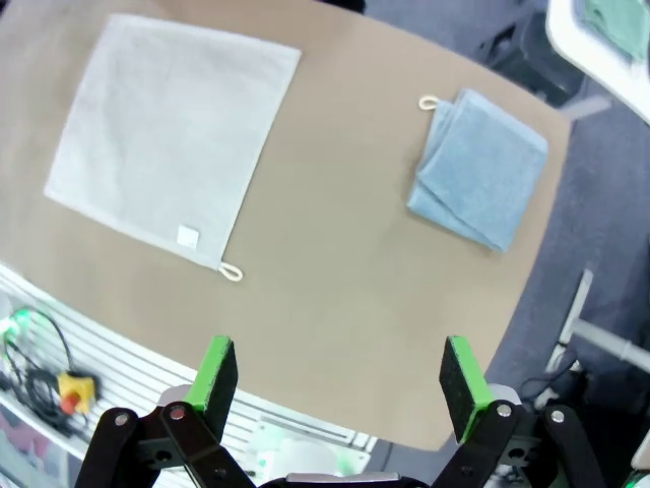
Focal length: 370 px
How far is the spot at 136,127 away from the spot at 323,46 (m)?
~0.308 metres
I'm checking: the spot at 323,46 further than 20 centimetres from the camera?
yes
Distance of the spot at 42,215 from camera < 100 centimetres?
yes
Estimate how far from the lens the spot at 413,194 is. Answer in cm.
~48.6 centimetres
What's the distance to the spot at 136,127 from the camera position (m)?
~0.491 metres
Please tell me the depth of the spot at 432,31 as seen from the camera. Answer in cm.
~133.0 centimetres
